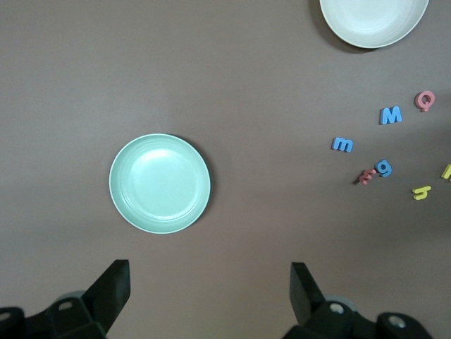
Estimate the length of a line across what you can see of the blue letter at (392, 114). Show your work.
True size ≈ 3.9 cm
Edge pixels: (381, 117), (400, 113)
Apparent size = √((400 - 381)² + (117 - 113)²) = 19 px
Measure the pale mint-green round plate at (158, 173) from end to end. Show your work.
True size ≈ 19.9 cm
Edge pixels: (109, 183), (210, 183)
Apparent size = 210 - 109 = 101 px
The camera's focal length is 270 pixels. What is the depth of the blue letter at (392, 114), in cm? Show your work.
Distance = focal length · true size / apparent size = 270 · 3.9 / 19 = 55.4 cm
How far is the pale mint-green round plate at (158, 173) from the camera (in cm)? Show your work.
Distance = focal length · true size / apparent size = 270 · 19.9 / 101 = 53.2 cm
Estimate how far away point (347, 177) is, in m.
0.56
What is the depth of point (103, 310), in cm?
11.9
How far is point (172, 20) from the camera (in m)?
0.51
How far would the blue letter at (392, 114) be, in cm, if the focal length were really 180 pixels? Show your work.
Distance = focal length · true size / apparent size = 180 · 3.9 / 19 = 36.9 cm
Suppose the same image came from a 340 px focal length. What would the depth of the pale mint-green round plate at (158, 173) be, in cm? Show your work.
Distance = focal length · true size / apparent size = 340 · 19.9 / 101 = 67.0 cm
